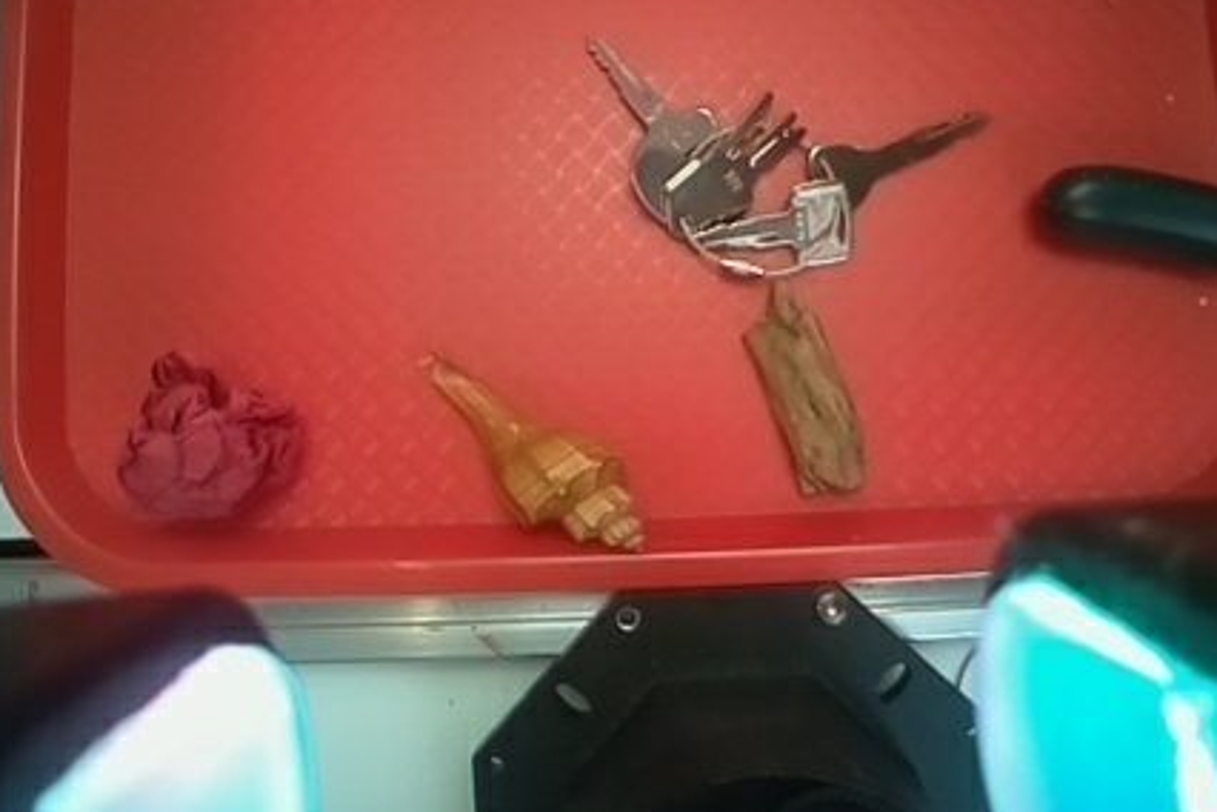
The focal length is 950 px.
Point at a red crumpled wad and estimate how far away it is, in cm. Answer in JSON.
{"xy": [207, 438], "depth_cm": 26.9}
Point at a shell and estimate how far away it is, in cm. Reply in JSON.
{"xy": [538, 458], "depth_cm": 27.9}
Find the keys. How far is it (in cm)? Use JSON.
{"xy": [741, 172], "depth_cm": 29.7}
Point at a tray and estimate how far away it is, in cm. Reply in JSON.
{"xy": [38, 195], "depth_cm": 28.8}
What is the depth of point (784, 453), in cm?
29.4
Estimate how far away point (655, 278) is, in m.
0.297
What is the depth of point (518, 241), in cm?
29.7
